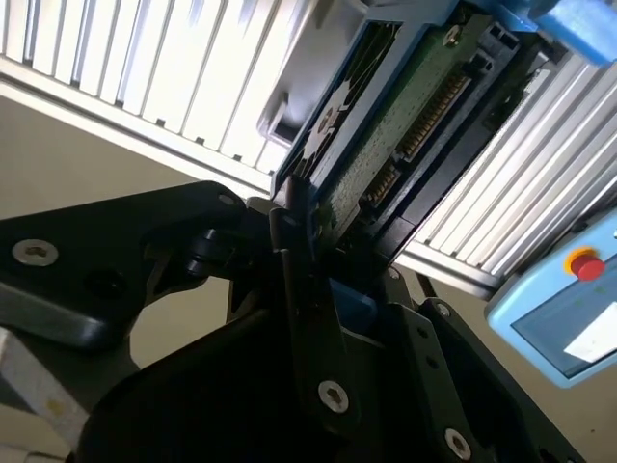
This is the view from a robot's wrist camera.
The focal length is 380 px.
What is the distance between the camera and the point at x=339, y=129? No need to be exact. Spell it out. sixteen centimetres
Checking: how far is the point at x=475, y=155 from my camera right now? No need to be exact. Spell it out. eleven centimetres
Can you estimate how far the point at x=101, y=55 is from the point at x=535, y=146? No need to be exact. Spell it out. forty-two centimetres
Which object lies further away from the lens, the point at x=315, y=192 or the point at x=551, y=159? the point at x=551, y=159
